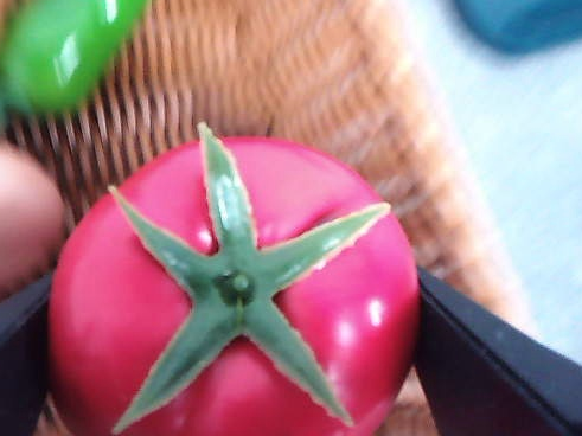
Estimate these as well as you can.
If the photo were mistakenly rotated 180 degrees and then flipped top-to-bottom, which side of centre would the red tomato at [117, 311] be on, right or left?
right

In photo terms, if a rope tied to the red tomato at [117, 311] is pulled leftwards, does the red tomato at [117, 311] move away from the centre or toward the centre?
away from the centre

